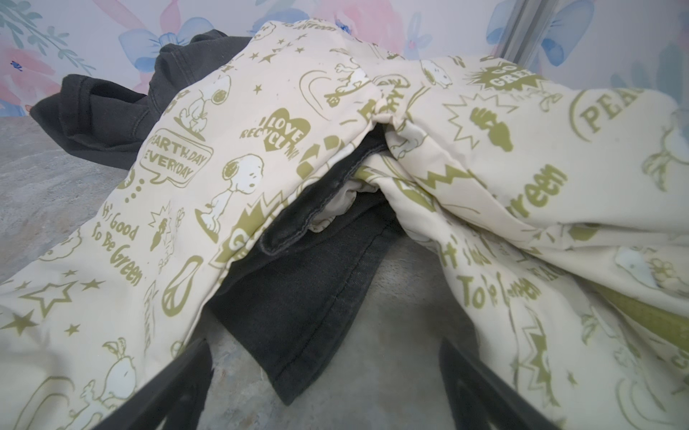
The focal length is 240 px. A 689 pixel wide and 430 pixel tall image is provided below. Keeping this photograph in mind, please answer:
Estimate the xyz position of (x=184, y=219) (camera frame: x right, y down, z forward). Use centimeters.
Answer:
(-9.1, 0.2, 15.6)

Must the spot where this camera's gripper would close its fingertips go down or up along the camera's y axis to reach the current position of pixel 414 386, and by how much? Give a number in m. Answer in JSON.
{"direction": "down", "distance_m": 0.049}

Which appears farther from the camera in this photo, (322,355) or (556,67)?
(556,67)

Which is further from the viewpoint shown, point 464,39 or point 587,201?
point 464,39

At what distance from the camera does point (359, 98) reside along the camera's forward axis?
14.5 cm

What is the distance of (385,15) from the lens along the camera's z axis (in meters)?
0.34

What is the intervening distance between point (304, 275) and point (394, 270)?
2.96 inches

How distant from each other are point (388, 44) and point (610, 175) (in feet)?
1.09

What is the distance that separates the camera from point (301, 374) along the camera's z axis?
14.8cm

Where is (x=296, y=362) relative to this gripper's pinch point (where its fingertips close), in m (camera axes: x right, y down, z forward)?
(-0.017, 0.036, 0.057)

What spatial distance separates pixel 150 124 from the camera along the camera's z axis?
0.24 m

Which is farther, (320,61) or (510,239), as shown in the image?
(320,61)

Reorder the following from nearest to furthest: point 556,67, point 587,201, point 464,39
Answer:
point 587,201, point 556,67, point 464,39

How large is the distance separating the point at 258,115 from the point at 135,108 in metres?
0.16

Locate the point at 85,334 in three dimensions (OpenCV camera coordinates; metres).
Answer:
(-0.161, 0.075, 0.161)

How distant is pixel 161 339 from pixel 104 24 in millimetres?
437

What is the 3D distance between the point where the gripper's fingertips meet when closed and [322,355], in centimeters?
6.7

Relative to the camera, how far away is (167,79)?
23.7cm

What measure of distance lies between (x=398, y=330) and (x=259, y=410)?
0.10 meters

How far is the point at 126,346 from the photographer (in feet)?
0.51

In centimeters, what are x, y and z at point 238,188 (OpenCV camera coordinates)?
(-5.3, -1.5, 14.6)

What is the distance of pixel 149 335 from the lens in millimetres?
134

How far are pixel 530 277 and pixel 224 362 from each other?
0.19m

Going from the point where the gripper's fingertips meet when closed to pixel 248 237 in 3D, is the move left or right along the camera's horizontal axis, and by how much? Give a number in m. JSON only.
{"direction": "left", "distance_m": 0.040}

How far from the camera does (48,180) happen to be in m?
0.28

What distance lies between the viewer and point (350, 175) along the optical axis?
0.472ft

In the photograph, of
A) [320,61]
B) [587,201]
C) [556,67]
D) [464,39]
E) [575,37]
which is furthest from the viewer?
[464,39]
